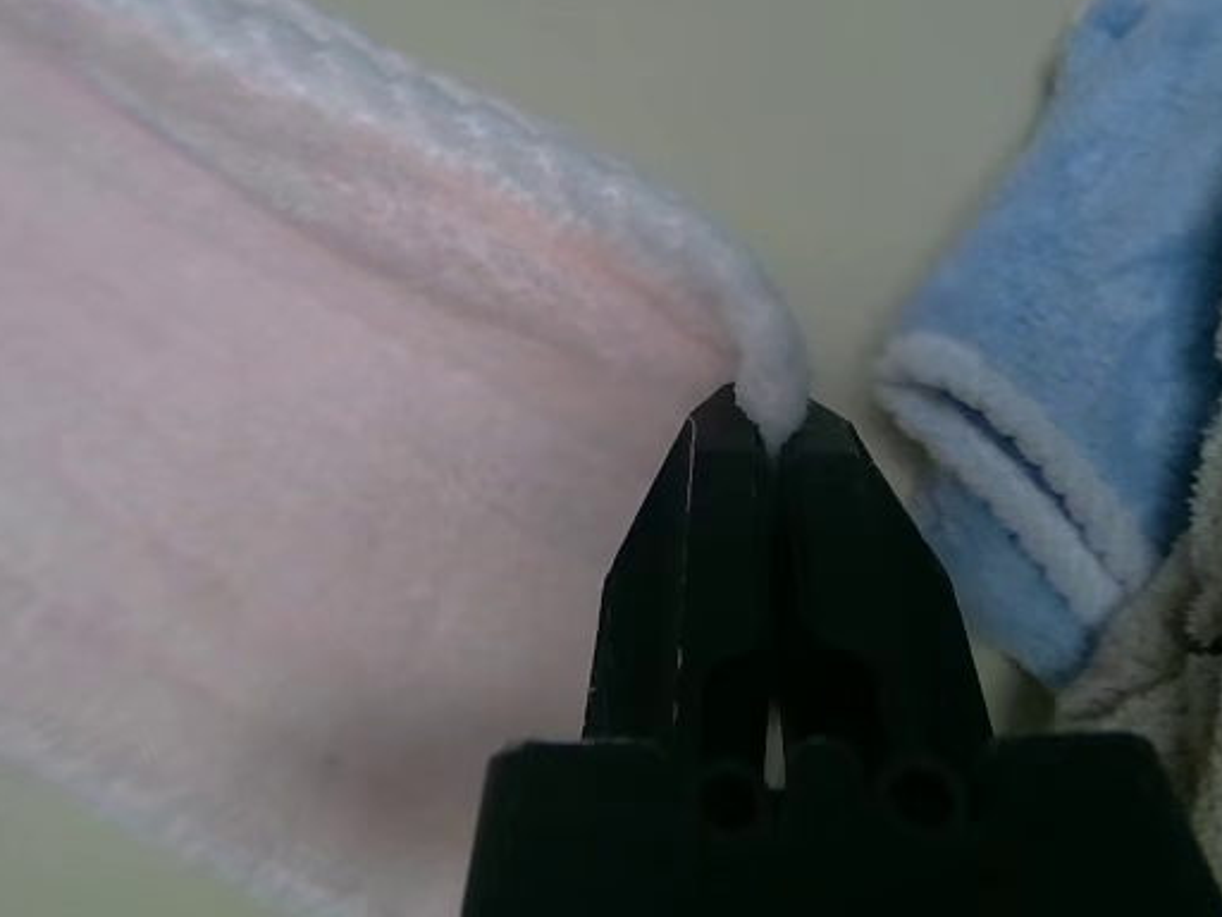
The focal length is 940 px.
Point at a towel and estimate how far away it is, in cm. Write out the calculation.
Location: (309, 366)
Edge pixels: (5, 761), (383, 51)
Span in the image = sqrt((383 - 5)**2 + (761 - 51)**2) = 804 px
Actual span ~ 12.1 cm
Distance = focal length * actual span / span in the image = 940 * 12.1 / 804 = 14.1 cm
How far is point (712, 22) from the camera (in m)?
0.197
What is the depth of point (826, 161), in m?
0.195
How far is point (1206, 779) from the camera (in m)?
0.116
